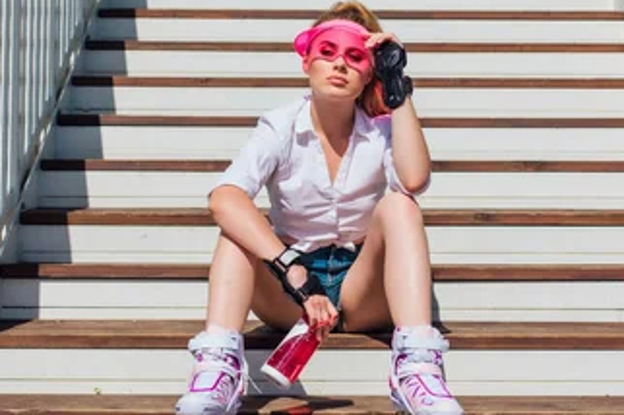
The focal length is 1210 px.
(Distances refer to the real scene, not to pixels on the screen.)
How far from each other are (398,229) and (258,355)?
0.51 metres

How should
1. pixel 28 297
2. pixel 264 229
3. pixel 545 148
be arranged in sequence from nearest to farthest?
pixel 264 229
pixel 28 297
pixel 545 148

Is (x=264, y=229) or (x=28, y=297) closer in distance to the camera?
(x=264, y=229)

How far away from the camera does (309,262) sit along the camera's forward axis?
294 centimetres

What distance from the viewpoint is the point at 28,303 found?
3.24 metres

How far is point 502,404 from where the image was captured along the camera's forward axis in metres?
2.85

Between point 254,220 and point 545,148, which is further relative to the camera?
point 545,148

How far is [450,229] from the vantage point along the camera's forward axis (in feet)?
11.3

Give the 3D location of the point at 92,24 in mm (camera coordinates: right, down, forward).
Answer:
(-824, -686, 4518)

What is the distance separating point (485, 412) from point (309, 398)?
424mm

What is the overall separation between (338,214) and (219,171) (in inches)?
35.5

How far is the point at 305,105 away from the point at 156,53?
165 centimetres

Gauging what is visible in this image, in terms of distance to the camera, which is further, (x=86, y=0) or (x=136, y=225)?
(x=86, y=0)

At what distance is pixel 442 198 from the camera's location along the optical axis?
3733mm

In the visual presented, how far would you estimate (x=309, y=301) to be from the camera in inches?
102

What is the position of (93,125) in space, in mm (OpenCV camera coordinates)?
(-711, -269, 3948)

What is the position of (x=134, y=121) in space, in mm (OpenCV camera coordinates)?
(-578, -282, 3947)

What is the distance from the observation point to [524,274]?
3.25 metres

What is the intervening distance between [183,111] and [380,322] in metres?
1.44

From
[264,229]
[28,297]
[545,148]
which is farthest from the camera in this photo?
[545,148]

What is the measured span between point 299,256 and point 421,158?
14.0 inches

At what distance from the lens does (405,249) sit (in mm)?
2667

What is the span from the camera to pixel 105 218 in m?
3.42
